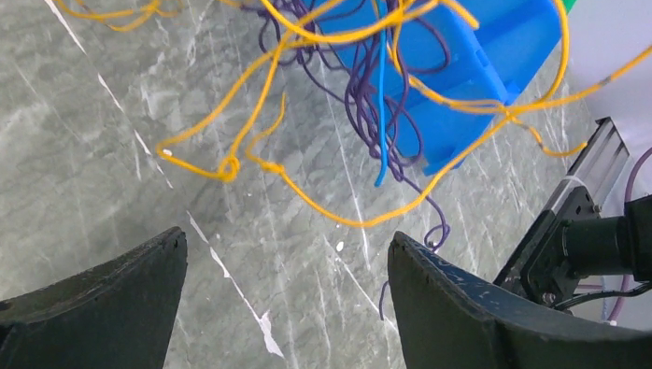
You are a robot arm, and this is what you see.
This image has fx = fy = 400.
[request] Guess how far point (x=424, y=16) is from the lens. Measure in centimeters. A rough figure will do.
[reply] 27 cm
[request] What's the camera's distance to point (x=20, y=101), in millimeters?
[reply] 208 mm
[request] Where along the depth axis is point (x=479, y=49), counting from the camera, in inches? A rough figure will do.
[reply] 10 in
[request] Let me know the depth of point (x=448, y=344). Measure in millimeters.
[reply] 87 mm
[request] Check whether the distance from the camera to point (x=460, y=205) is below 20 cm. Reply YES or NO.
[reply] NO
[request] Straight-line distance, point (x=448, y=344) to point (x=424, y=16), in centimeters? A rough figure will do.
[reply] 24 cm
